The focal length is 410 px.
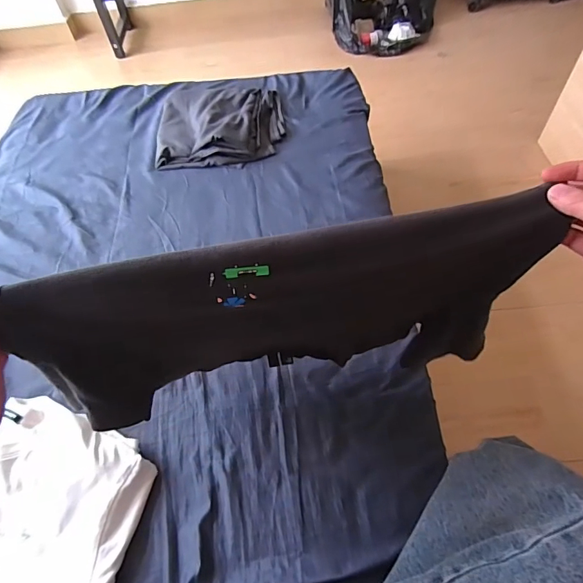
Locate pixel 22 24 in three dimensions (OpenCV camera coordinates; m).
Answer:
(-1.349, -1.333, 2.065)

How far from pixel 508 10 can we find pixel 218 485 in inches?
84.54

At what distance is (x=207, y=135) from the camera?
0.956m

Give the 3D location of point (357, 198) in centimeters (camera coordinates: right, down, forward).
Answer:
(14.1, -20.1, 89.7)

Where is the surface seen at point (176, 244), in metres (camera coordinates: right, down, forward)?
(-0.242, -0.098, 0.858)

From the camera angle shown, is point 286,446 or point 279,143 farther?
point 279,143

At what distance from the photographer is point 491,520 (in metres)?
0.394

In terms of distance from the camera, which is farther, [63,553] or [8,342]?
[63,553]

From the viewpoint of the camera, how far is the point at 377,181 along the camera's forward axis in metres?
0.932

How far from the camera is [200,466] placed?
61.2 cm

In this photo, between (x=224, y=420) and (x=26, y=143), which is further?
(x=26, y=143)

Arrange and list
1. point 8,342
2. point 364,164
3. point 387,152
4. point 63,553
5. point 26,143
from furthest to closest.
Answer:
1. point 387,152
2. point 26,143
3. point 364,164
4. point 63,553
5. point 8,342

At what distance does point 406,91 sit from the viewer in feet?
5.226

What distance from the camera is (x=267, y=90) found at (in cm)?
109.2

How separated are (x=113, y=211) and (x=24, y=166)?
0.315m

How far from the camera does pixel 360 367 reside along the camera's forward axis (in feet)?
2.235

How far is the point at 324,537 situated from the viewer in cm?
54.4

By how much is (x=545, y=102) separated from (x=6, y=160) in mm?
1647

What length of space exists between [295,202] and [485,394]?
0.687m

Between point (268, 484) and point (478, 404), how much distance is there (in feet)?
2.282

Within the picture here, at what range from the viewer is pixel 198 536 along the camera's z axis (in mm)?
551

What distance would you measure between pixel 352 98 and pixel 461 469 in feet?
3.099

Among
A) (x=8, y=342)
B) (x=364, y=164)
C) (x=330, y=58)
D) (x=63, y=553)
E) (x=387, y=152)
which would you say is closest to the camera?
(x=8, y=342)
